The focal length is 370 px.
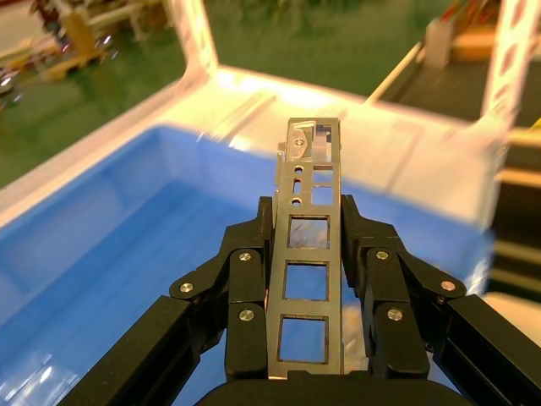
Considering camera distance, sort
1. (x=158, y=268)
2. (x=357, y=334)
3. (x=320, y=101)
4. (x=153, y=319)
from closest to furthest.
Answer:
(x=153, y=319)
(x=357, y=334)
(x=158, y=268)
(x=320, y=101)

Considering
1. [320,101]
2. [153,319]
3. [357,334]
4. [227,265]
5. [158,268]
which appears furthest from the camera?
[320,101]

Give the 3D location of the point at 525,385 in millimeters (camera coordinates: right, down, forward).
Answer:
(55, 39, 76)

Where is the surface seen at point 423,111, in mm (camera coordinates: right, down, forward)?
(503, -301, 1185)

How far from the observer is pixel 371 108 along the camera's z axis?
0.565 m

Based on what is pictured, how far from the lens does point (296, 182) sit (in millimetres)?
164

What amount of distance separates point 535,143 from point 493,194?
608mm

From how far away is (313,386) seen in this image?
70mm

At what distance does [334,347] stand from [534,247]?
1.242 metres

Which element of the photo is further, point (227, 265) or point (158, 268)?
point (158, 268)

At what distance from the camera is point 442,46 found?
139.7 centimetres

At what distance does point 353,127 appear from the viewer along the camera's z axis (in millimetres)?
543

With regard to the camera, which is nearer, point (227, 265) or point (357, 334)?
point (227, 265)

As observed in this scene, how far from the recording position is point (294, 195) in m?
0.157

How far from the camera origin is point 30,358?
31.0 centimetres

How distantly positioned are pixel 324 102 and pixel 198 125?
0.670 feet

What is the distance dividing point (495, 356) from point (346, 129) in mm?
483

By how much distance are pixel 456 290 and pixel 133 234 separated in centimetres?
36.1

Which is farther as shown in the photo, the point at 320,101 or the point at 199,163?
the point at 320,101

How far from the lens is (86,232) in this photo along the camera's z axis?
38.3 cm

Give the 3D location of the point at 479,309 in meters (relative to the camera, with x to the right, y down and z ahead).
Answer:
(0.056, 0.028, 0.095)

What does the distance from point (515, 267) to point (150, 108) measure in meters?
1.059

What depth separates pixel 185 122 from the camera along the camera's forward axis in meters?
0.599
